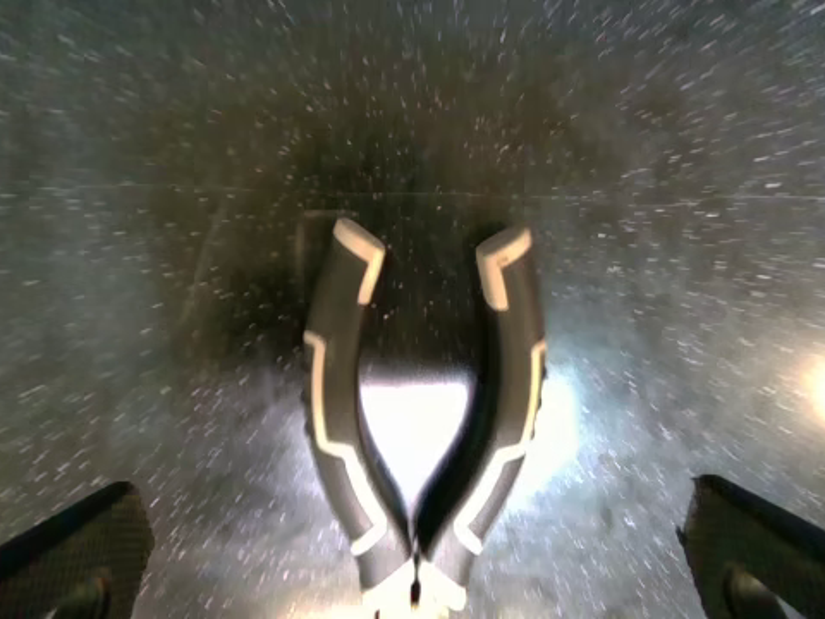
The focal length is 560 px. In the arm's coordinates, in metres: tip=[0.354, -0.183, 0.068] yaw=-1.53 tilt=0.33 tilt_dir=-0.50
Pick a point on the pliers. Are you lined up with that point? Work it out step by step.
Pliers: pixel (416, 556)
Spot straight below the gripper: (382, 410)
Error right in the image ≈ 0.008 m
Error up in the image ≈ -0.037 m
Image right, in the arm's axes = (cos(yaw), sin(yaw)) = (cos(-1.53), sin(-1.53)) = (0.041, -0.999)
Image up, in the arm's axes = (-sin(yaw), cos(yaw)) = (0.999, 0.041)
Move = error right × image right + error up × image up = 0.008 × (0.041, -0.999) + (-0.037) × (0.999, 0.041) = (-0.037, -0.010) m
New position = tip + move = (0.354, -0.183) + (-0.037, -0.010) = (0.317, -0.193) m
Distance to move = √((-0.037)² + (-0.010)²) = 0.038 m
Lined up (within 0.02 m)? 0.038 ≥ 0.02, so no
